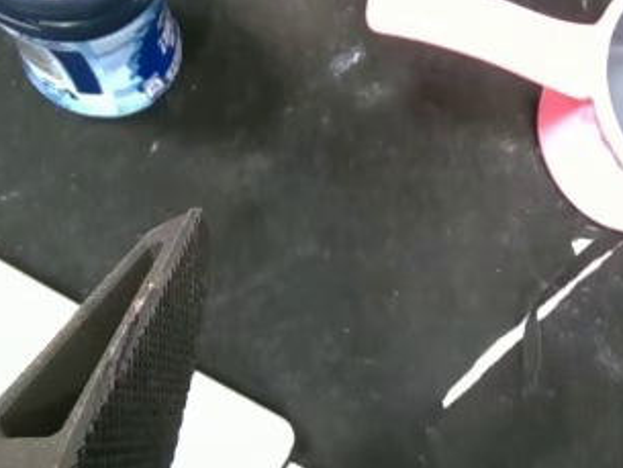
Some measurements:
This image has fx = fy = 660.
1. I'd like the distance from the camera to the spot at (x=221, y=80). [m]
0.236 m.
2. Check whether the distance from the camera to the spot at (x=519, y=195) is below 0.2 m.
No.
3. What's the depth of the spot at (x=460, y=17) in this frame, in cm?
18.5 cm.
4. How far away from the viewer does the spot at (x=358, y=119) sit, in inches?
9.4 in.
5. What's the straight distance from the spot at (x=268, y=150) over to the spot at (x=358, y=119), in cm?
3.4 cm.
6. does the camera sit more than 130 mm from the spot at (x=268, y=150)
Yes.
